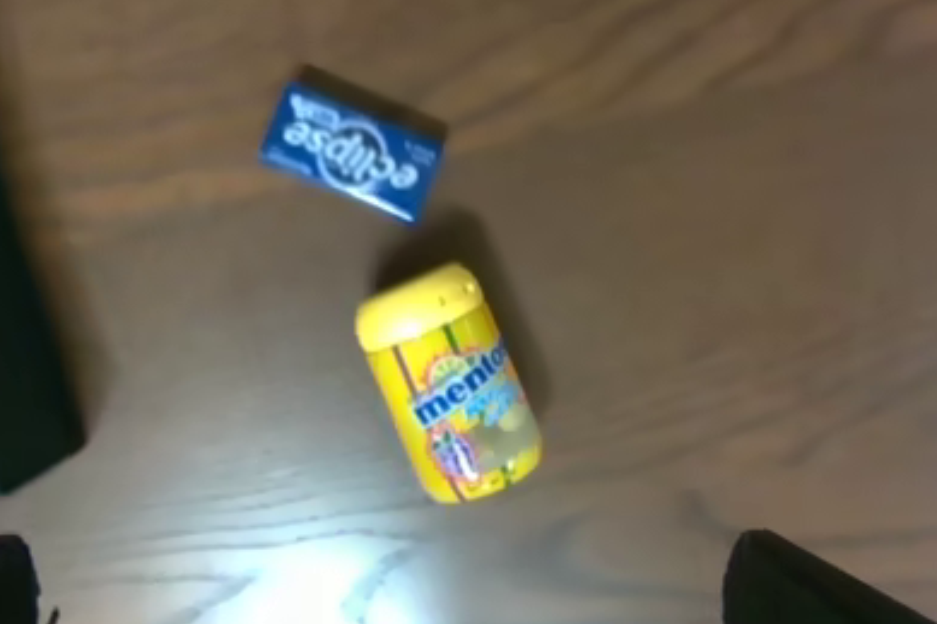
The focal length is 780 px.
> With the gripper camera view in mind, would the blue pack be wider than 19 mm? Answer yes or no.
Yes
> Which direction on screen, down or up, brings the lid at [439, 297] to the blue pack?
Up
